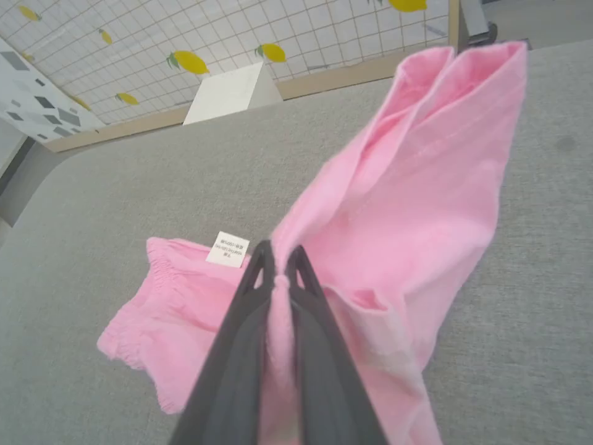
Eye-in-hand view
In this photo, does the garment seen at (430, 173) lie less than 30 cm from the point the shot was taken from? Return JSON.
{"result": true}

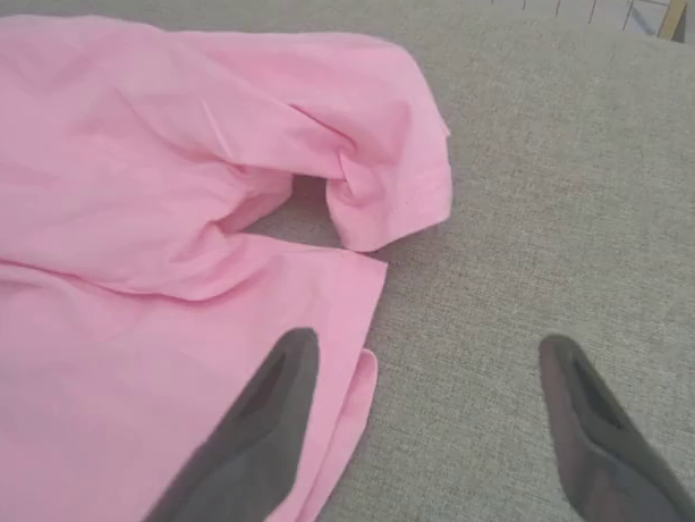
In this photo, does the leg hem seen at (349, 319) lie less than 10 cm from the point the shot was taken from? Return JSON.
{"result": false}

